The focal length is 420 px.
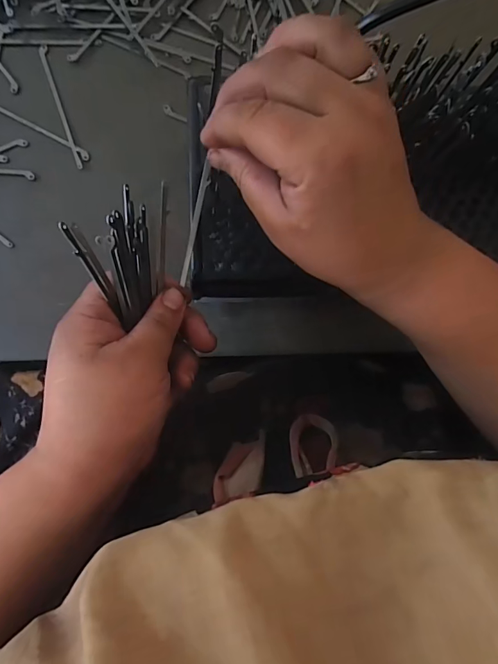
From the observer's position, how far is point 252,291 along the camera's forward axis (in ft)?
1.123

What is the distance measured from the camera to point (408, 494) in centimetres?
15.9

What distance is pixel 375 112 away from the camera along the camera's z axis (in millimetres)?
186

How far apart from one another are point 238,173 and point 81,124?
0.685 feet

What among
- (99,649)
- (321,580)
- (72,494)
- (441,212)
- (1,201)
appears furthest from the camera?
(1,201)

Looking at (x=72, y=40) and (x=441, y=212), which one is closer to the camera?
(x=441, y=212)

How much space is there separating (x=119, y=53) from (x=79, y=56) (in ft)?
0.112

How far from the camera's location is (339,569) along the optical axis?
0.147m

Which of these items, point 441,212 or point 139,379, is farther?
point 441,212

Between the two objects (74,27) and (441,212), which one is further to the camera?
(74,27)

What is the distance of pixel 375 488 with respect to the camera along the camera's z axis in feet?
0.536

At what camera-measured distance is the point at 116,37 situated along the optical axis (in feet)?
1.184

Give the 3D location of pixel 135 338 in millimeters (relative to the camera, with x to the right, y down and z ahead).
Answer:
(-60, 3, 224)

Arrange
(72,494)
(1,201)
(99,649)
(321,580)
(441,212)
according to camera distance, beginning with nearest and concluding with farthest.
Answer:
(99,649), (321,580), (72,494), (441,212), (1,201)

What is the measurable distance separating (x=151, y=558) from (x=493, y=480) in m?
0.127

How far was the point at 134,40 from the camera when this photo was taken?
1.182 feet

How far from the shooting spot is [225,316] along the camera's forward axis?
348 mm

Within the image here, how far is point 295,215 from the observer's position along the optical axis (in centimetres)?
19.8

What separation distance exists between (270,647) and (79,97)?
0.401m

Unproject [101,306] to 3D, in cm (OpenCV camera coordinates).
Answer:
(-8.0, -1.4, 22.9)

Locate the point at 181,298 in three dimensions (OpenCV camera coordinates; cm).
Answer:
(-4.0, -2.0, 25.1)

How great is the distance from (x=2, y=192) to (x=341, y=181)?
0.964 ft

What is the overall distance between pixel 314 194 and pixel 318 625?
0.533 feet
